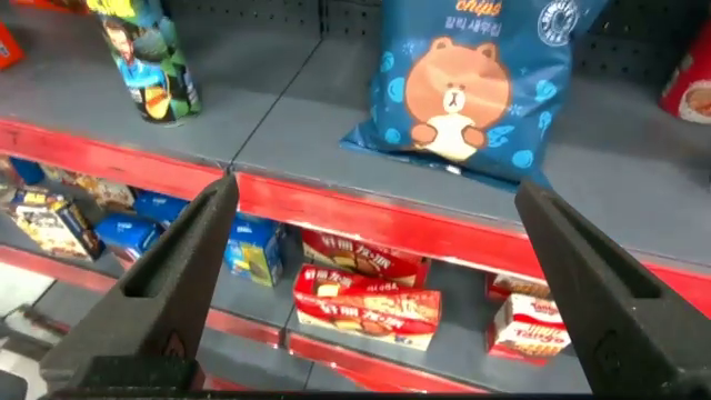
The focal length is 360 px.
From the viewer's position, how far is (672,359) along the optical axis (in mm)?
63

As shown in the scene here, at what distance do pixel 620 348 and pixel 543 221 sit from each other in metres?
0.040

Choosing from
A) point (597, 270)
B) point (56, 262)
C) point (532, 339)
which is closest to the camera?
point (597, 270)

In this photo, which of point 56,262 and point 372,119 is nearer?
point 372,119

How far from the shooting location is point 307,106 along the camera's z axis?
1.402 feet

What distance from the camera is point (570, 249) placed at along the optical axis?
0.304 feet

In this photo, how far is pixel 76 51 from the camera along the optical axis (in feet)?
1.642

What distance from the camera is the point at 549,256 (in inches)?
4.06

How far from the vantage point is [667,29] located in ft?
1.390

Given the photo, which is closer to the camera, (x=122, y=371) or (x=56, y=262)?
(x=122, y=371)

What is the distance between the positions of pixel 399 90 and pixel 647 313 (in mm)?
272

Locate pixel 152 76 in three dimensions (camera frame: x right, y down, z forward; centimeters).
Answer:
(-19.6, -12.2, 35.1)

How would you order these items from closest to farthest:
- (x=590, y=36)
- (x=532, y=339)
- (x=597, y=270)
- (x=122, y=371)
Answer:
1. (x=122, y=371)
2. (x=597, y=270)
3. (x=590, y=36)
4. (x=532, y=339)

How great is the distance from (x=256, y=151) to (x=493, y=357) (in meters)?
0.552

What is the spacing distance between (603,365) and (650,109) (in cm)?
48.0

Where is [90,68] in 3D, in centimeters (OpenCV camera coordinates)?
(-34.6, -17.4, 47.1)

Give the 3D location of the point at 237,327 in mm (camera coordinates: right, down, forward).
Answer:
(-231, 251, 717)

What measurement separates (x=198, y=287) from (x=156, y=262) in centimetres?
1.2

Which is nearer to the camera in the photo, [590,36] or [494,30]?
[494,30]

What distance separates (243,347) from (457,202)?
87.4 centimetres

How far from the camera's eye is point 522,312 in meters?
0.556

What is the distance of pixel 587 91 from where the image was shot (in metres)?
0.451

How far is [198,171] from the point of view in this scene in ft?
1.192
